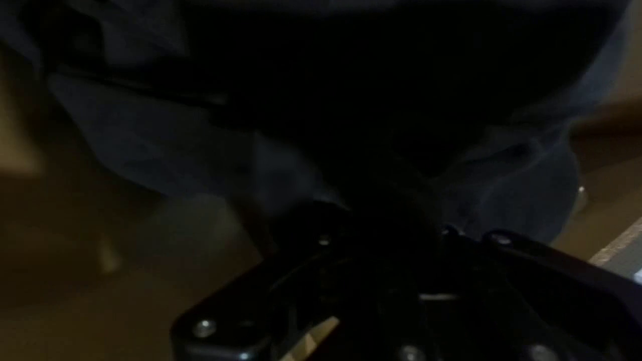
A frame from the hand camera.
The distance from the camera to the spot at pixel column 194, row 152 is 6.0 inches.
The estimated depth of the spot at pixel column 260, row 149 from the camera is 5.8 inches.
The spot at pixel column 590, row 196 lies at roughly 11.9 inches from the camera.
